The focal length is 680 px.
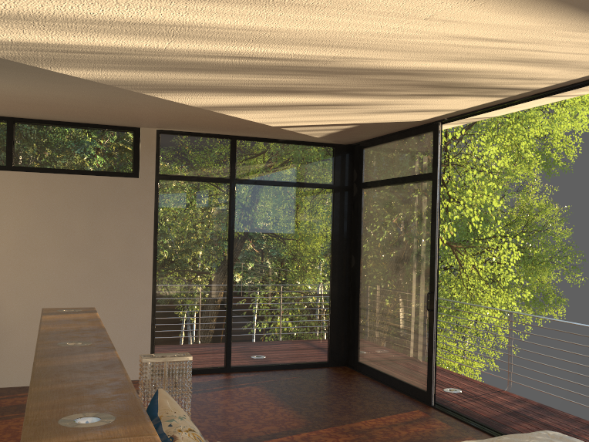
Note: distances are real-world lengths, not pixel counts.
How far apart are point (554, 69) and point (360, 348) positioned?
14.4ft

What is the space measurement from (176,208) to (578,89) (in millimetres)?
4043

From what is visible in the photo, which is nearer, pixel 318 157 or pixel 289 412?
pixel 289 412

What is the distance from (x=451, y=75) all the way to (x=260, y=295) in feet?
14.3

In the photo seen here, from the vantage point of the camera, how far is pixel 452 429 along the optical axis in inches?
203

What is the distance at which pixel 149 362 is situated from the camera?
3.34m

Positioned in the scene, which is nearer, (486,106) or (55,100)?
(55,100)

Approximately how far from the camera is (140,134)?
6883mm

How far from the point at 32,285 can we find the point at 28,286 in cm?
3

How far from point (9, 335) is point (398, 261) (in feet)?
12.0

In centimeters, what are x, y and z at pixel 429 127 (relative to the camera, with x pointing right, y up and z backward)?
(121, 83, -601)

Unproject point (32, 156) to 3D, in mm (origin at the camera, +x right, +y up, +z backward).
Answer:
(-2441, 605, -6592)

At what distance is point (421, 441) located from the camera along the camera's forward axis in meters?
4.84

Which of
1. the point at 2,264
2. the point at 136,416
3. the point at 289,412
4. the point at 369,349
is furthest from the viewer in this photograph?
the point at 369,349

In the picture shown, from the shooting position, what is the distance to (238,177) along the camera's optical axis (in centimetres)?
724

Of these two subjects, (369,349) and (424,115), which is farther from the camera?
(369,349)

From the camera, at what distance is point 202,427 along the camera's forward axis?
5162 millimetres

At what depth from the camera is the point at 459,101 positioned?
4.58m

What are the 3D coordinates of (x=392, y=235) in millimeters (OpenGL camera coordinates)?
(968, -144, -6647)

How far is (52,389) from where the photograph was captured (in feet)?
7.12

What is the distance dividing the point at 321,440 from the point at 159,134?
11.8 feet

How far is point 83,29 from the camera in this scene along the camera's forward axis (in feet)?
6.21

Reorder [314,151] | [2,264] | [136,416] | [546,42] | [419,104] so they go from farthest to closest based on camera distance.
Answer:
[314,151], [2,264], [419,104], [546,42], [136,416]
